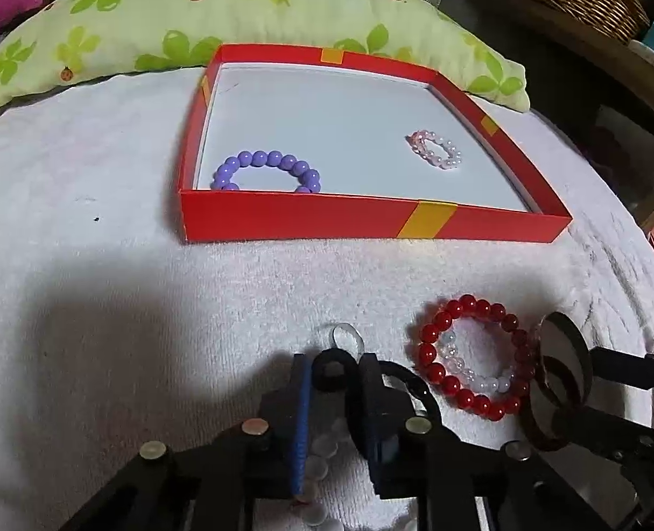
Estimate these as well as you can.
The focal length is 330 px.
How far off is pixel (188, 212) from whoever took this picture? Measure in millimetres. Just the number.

138

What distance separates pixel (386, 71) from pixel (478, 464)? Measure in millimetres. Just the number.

400

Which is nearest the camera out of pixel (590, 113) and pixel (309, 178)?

pixel (309, 178)

